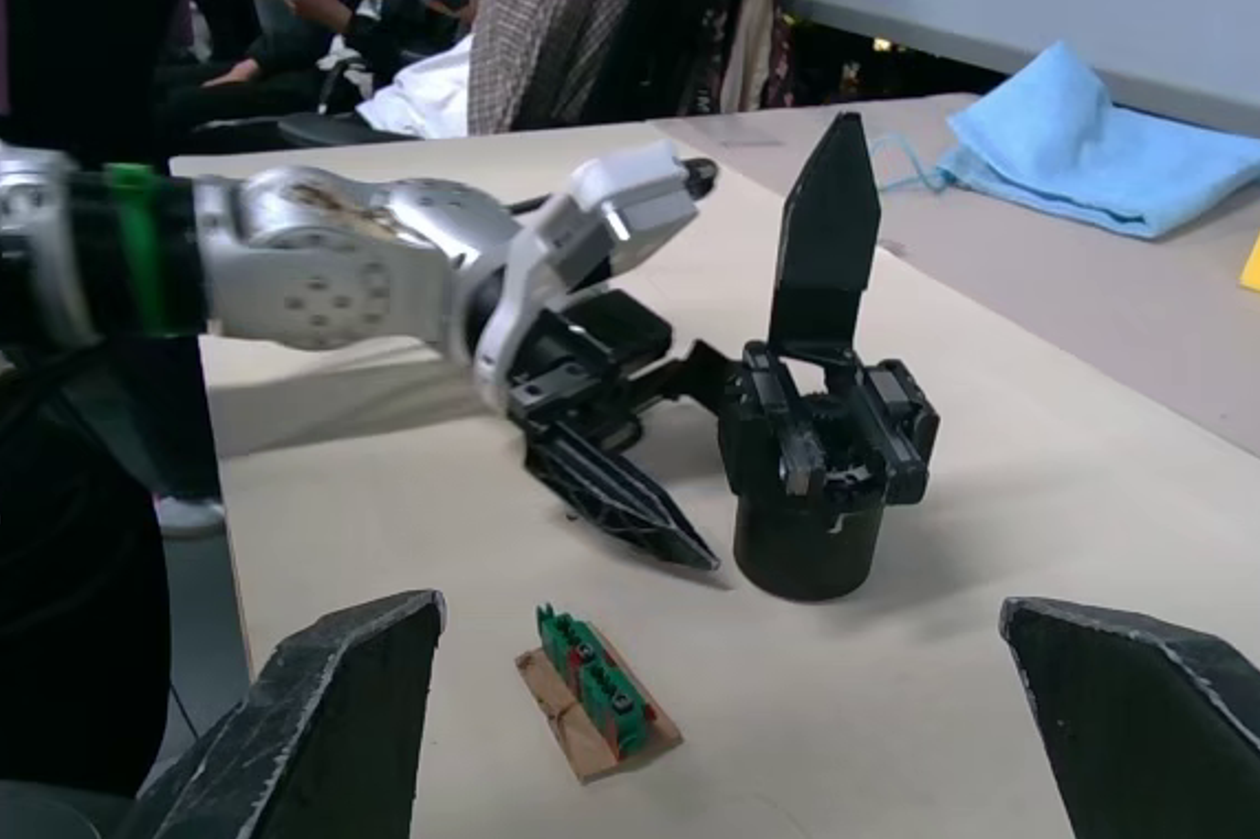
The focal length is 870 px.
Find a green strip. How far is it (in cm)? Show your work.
Location: (131, 183)
Opposite edges: (130, 166), (144, 333)
Apparent span = sqrt((144 - 130)^2 + (333 - 166)^2) = 168 px
True span ≈ 5.4 cm
Distance from the camera = focal length * true span / apparent span = 870 * 5.4 / 168 = 28.0 cm
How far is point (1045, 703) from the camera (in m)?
0.10
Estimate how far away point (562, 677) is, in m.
0.24
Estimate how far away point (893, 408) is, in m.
0.24
